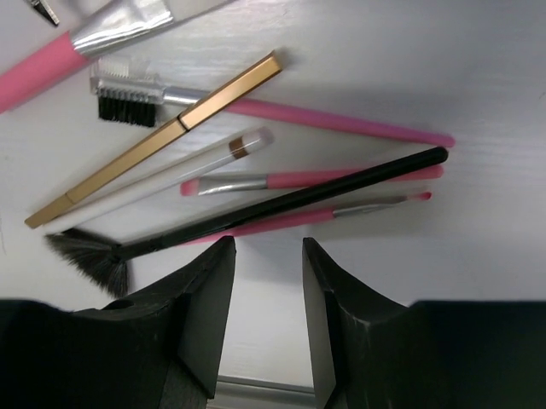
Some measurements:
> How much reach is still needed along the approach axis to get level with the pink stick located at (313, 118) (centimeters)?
The gripper's remaining advance to be level with the pink stick located at (313, 118) is 1.9 centimeters.
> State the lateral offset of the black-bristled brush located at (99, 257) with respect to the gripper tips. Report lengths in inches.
To be in line with the black-bristled brush located at (99, 257), the fingertips should slide 3.6 inches to the left.
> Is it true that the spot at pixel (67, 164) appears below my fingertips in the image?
No.
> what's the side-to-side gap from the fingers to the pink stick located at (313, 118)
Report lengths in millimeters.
The lateral shift required before the jaws line up with the pink stick located at (313, 118) is 18 millimeters to the right.
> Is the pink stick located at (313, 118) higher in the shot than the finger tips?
Yes.
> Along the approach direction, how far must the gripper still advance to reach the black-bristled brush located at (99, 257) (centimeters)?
Moving straight along its axis, the tool tip reaches the level of the black-bristled brush located at (99, 257) after 0.9 centimeters.
